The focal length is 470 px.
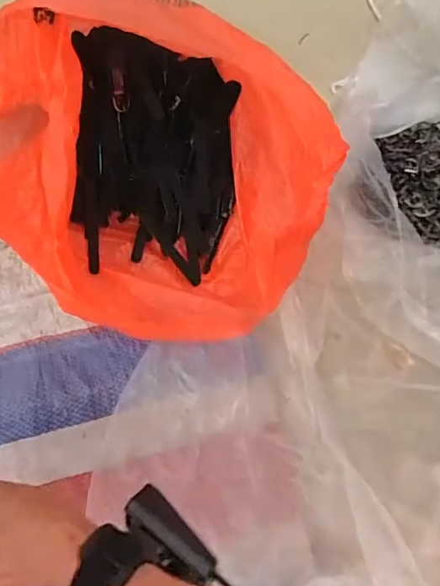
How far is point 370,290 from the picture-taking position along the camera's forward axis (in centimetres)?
50.4

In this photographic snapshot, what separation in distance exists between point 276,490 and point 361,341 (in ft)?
0.519

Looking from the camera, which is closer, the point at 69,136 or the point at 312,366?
the point at 69,136

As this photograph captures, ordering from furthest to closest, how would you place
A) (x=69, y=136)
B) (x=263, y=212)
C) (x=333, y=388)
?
(x=333, y=388) → (x=263, y=212) → (x=69, y=136)

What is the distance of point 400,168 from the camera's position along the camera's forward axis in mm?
523

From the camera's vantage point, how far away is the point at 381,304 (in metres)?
0.505

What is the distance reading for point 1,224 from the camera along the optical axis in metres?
0.347

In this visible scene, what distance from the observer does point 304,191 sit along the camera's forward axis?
434mm

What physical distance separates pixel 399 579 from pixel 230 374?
0.640ft

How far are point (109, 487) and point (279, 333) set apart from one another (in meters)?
0.207

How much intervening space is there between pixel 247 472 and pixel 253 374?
8.0 cm

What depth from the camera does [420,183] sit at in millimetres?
521

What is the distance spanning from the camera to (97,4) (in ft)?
1.035

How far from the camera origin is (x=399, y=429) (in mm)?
502

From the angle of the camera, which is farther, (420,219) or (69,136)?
(420,219)

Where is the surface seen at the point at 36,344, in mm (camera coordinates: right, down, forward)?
(-182, 47, 463)

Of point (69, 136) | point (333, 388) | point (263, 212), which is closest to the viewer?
point (69, 136)

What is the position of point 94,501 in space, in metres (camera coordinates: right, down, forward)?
(-0.114, 0.174, 0.447)

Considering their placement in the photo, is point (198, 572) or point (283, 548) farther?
point (283, 548)

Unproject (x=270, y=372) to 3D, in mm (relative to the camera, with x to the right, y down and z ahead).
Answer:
(43, 68, 482)

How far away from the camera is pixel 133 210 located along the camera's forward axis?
0.471 metres

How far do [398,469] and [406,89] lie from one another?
380mm

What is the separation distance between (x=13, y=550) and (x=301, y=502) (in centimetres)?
24.4
